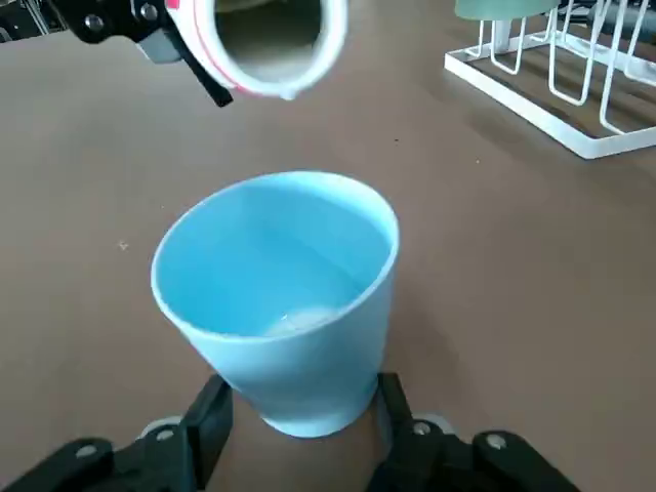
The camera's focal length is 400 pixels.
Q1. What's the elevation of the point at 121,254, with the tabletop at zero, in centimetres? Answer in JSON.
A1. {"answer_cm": 0.0}

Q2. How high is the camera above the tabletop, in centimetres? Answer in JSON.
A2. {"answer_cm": 16.0}

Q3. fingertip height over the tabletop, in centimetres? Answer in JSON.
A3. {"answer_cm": 1.7}

